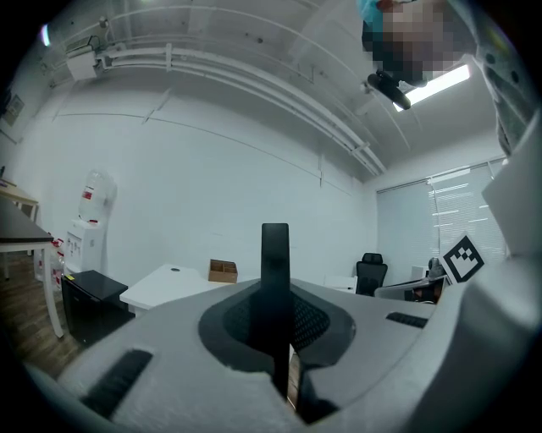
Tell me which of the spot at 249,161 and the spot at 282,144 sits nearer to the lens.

spot at 249,161

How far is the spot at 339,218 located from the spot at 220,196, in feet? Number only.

6.0

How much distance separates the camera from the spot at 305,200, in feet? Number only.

5.6

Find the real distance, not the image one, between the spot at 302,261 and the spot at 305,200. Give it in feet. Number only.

2.7

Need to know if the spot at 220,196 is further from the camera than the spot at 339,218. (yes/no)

no

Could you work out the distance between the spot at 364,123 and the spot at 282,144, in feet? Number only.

6.9

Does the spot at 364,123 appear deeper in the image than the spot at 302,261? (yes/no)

yes

